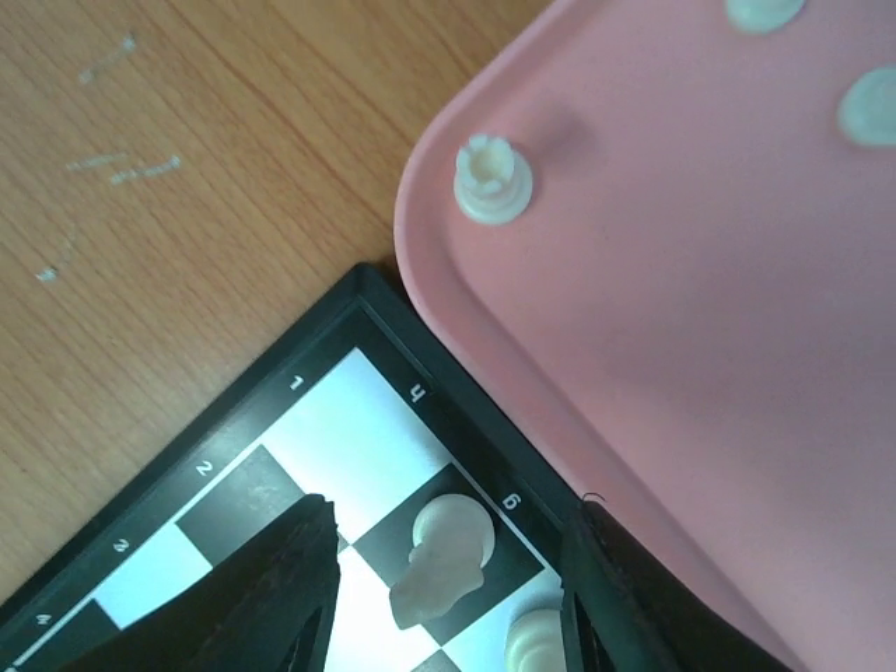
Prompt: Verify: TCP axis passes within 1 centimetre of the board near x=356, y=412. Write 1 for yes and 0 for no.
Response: 0

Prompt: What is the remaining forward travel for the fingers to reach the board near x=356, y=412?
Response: Roughly 32 millimetres.

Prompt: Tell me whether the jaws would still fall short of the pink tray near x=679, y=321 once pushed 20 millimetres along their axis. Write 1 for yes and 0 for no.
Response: 1

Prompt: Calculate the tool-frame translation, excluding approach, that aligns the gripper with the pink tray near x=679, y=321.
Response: Right 51 millimetres, up 20 millimetres.

